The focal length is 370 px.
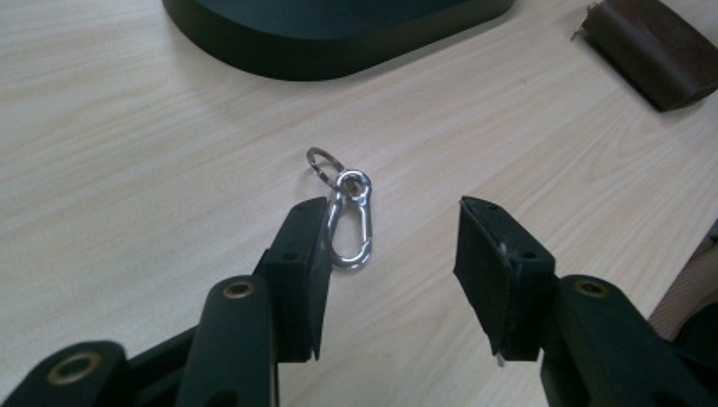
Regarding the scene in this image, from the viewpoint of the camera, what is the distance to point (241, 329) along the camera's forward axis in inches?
2.37

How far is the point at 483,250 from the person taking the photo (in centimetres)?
8.7

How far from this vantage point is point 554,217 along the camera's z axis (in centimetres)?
20.9

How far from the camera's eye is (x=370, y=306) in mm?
161

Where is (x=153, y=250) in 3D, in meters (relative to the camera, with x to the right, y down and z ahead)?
(-0.084, 0.019, 0.150)

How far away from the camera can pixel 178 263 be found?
0.15m

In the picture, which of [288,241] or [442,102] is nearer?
[288,241]

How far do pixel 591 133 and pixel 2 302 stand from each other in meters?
0.32

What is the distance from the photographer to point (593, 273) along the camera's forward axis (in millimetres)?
198

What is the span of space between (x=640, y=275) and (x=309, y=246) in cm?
21.2

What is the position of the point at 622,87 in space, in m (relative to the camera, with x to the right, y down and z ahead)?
(0.207, -0.092, 0.287)

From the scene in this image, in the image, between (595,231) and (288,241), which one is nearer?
(288,241)

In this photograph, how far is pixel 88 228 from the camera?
14.8 centimetres

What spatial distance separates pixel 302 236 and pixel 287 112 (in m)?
0.13

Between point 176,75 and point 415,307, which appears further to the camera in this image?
point 176,75

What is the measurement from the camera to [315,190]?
0.18 metres

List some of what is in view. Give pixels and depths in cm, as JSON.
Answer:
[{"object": "carabiner", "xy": [351, 229], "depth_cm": 17.5}]

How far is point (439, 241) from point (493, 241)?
0.337 ft
